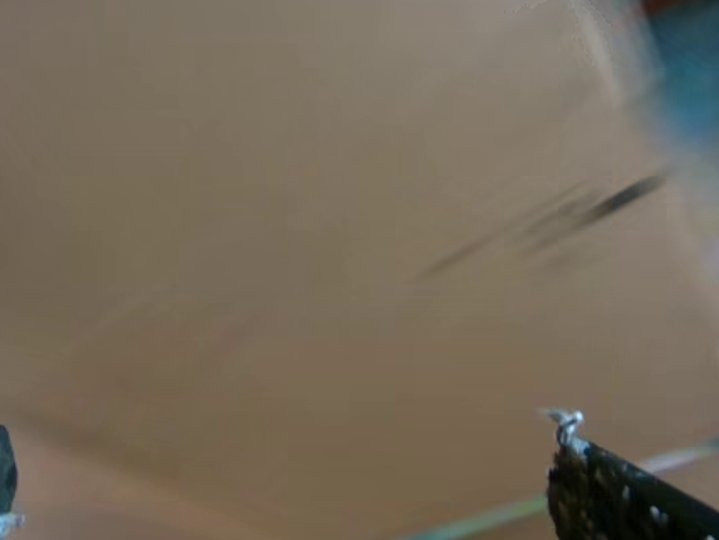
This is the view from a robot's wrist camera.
Q1. The point at [261, 251] is how far from the camera (millimeters)? Number only.
A1. 525

Q2. How much further away from here is the point at [364, 170] than the point at [477, 5] (millimeters)? Number only.
A2. 81

Q3. Tell me how far into the scene the point at [450, 314] sits, measured from the camera. Use millimeters. Number only.
A3. 638

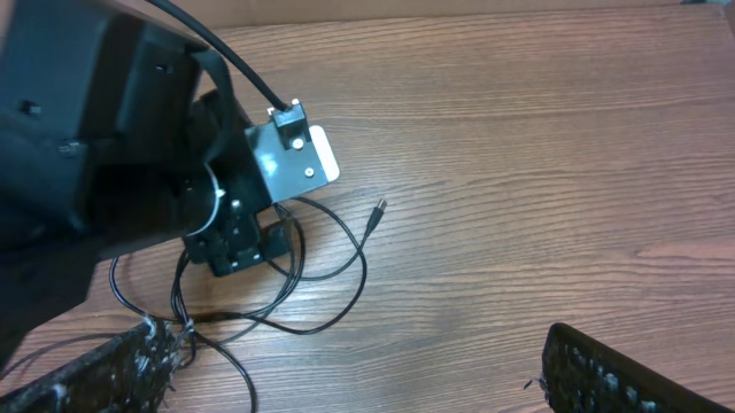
Q4. The point at [268, 306] is how far from the camera (millimeters)? Number only.
A4. 444

Q5. How much further away from here is the point at [699, 40] than the point at [365, 344] (millimeters)? Number only.
A5. 129

Q6. Tell me how far into the scene the point at [219, 24] sits, measured from the camera. Use millimeters. Number only.
A6. 521

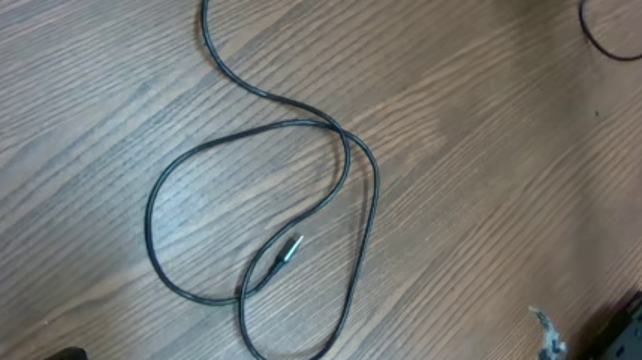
Q7. The point at [561, 81] is how far from the camera (millimeters)? Number only.
A7. 581

Q8. Tell me how far into the scene the point at [104, 166] sits, measured from the camera. Use millimeters. Number only.
A8. 390

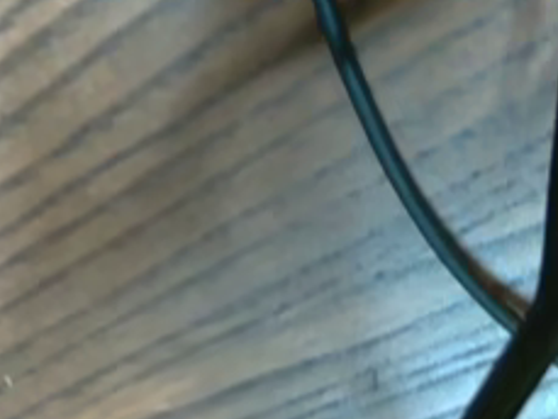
Q9. The point at [400, 96] is how far from the camera (millimeters)? Number only.
A9. 146

Q10. Tell me how far into the scene the point at [266, 8] sits, measured from the camera. Use millimeters. Number only.
A10. 141

